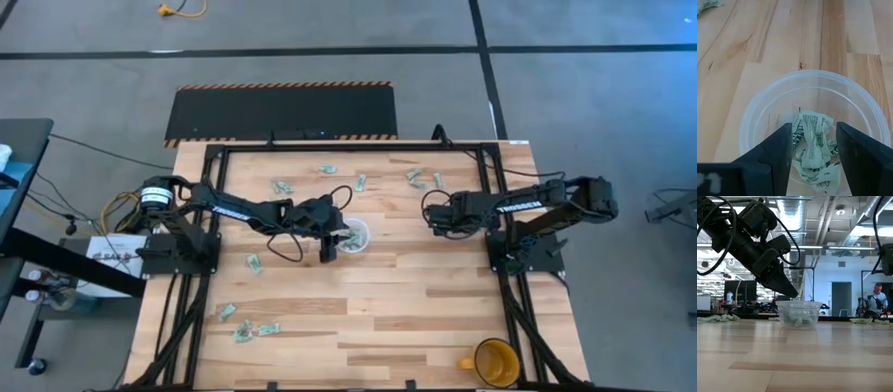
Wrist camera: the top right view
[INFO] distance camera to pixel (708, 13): 29.2 centimeters
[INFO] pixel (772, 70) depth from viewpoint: 22.5 centimeters
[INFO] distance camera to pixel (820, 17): 27.5 centimeters
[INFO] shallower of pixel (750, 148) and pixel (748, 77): Pixel (750, 148)
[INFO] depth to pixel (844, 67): 22.1 centimeters
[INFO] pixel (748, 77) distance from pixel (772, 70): 3.2 centimeters
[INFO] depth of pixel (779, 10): 28.8 centimeters
